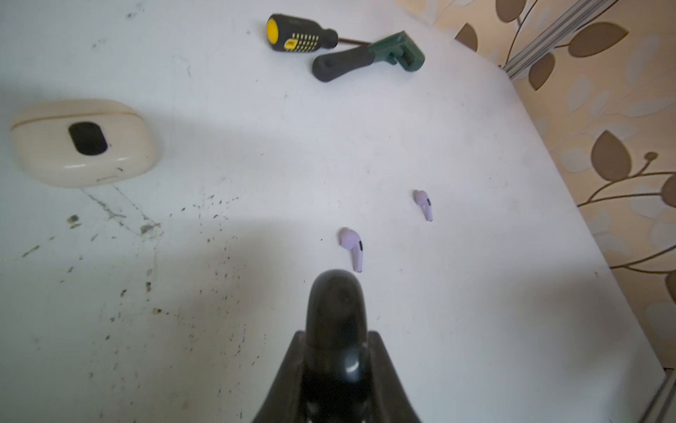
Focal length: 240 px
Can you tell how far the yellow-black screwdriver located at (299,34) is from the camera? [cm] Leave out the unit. 24.0
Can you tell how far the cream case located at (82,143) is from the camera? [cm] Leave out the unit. 12.1
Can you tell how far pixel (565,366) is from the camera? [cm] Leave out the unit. 28.7
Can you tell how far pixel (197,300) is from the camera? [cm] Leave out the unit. 13.8
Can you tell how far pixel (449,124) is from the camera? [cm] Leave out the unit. 37.7
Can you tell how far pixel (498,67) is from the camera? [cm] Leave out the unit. 64.9
